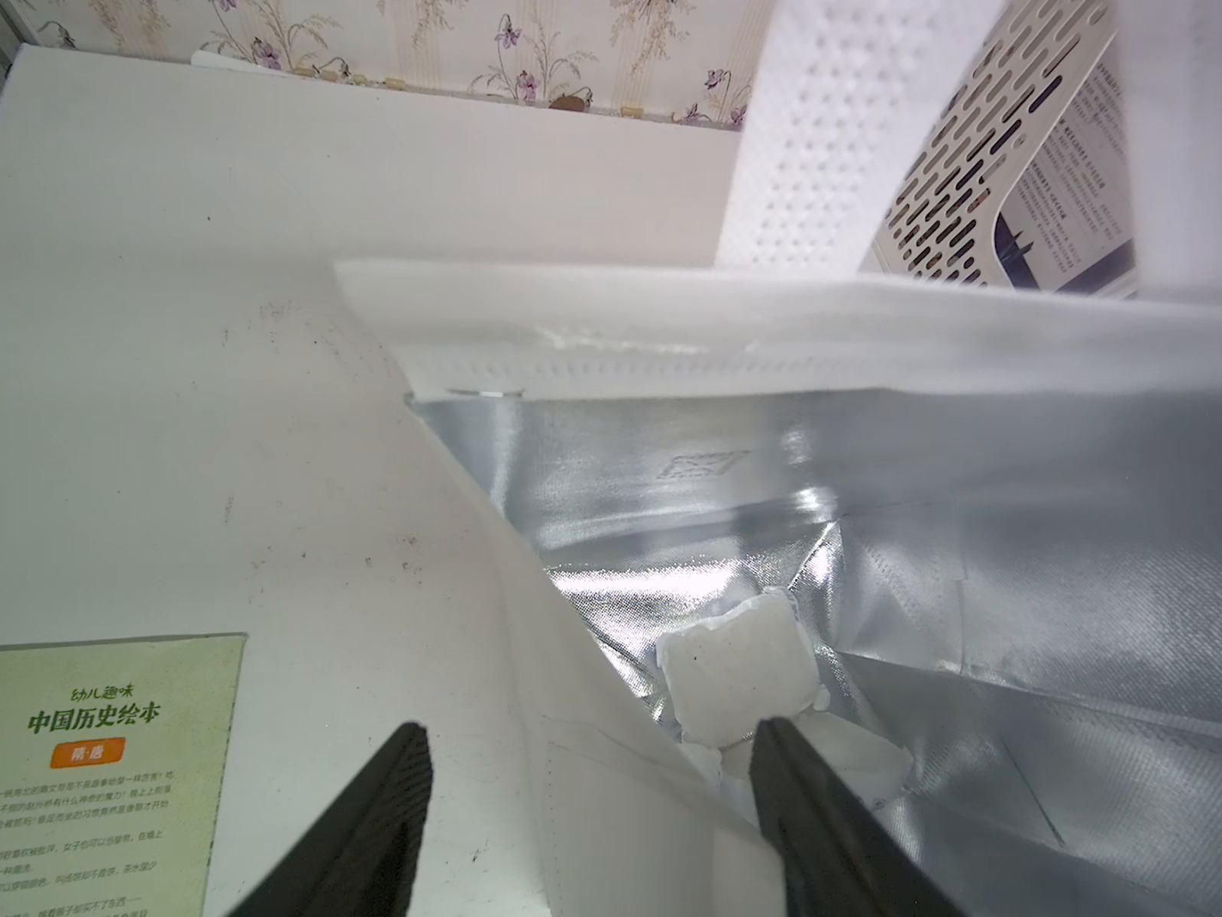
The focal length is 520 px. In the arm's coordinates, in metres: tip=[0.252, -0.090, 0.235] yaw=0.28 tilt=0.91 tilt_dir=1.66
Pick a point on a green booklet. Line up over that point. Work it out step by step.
Green booklet: at (48, 772)
Going straight down, the gripper lands at: (504, 712)
Offset right in the picture ≈ -0.217 m
Offset up in the picture ≈ -0.023 m
Picture right, in the arm's axes = (cos(yaw), sin(yaw)) = (cos(0.28), sin(0.28)) = (0.961, 0.276)
Picture up, in the arm's axes = (-sin(yaw), cos(yaw)) = (-0.276, 0.961)
Move = offset right × picture right + offset up × picture up = -0.217 × (0.961, 0.276) + (-0.023) × (-0.276, 0.961) = (-0.202, -0.082) m
New position = tip + move = (0.252, -0.090) + (-0.202, -0.082) = (0.050, -0.172) m
Distance to move = √((-0.202)² + (-0.082)²) = 0.218 m
Lined up before moving (within 0.02 m)? 0.218 ≥ 0.02, so no
